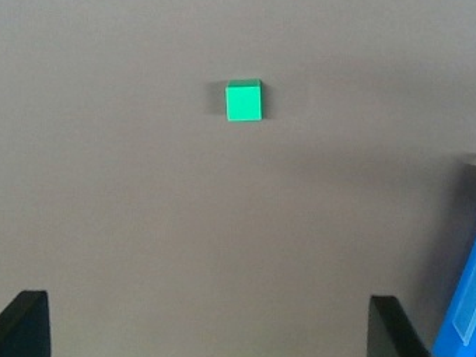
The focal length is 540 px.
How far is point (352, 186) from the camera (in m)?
0.612
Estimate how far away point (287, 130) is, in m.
0.598
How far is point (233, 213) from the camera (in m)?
0.626
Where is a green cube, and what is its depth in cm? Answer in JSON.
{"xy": [244, 91], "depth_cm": 56.3}
